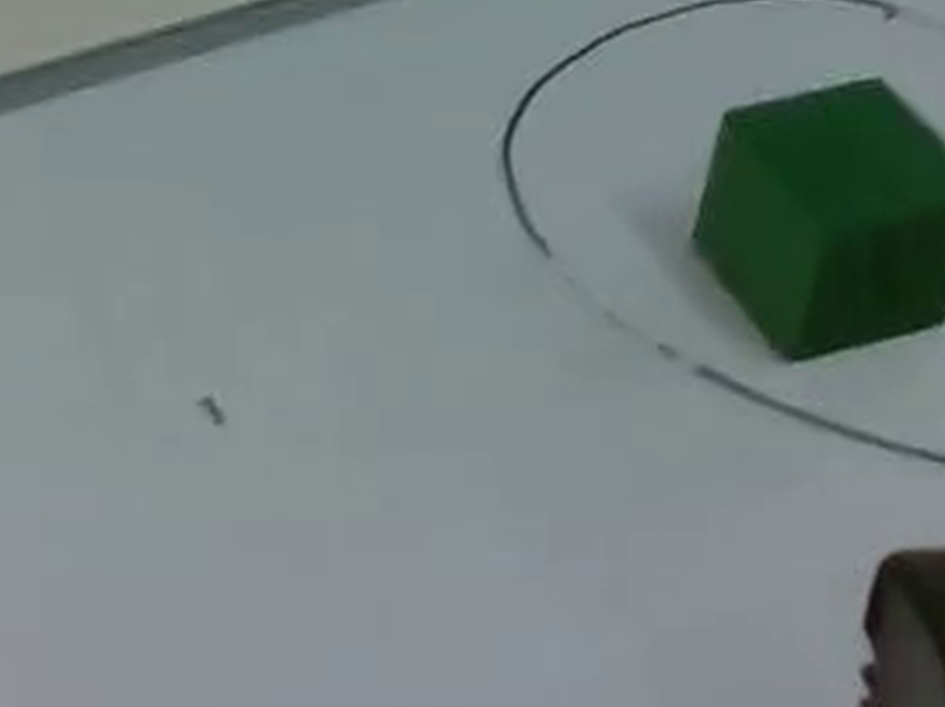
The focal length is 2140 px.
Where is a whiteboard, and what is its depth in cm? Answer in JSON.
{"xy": [236, 453], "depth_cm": 54.4}
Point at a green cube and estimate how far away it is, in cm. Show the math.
Pixel: (841, 218)
Edges: (813, 94), (870, 339)
Apparent span = √((870 - 813)² + (339 - 94)²) = 252 px
Actual span ≈ 6.6 cm
Depth = focal length · actual span / apparent span = 2140 · 6.6 / 252 = 56.0 cm
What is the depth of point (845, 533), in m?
0.52
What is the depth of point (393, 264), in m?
0.60
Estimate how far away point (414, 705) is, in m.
0.49
